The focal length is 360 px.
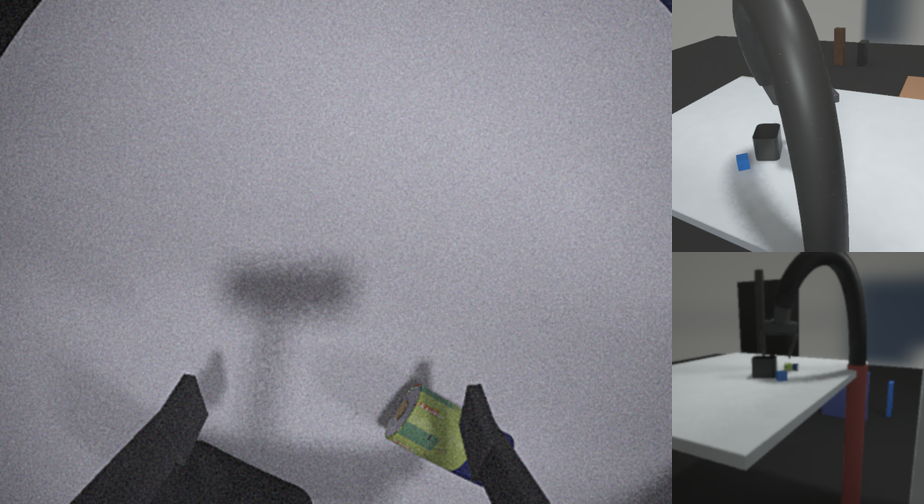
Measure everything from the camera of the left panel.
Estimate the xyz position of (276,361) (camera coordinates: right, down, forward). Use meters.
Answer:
(-0.034, 0.061, 0.194)

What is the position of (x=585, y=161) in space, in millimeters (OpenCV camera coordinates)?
(145, -53, 169)

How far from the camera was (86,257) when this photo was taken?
217mm

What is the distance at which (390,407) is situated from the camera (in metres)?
0.18

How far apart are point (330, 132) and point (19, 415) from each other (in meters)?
0.39

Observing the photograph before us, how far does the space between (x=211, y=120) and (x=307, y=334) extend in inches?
5.51

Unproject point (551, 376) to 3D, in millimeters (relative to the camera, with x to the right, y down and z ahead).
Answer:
(120, 71, 170)

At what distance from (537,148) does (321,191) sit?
12.5 centimetres

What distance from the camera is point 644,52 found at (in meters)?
0.16

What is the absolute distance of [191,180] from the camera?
0.671 feet

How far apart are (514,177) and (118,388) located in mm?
289

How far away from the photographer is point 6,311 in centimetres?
23.6

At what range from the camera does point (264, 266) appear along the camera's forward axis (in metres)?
0.20

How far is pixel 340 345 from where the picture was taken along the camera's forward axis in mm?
188

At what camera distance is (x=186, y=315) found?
0.665 ft

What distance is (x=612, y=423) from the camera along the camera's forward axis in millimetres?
161

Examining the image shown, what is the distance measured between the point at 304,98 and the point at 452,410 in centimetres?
18.6

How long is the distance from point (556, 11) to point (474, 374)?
0.794 ft
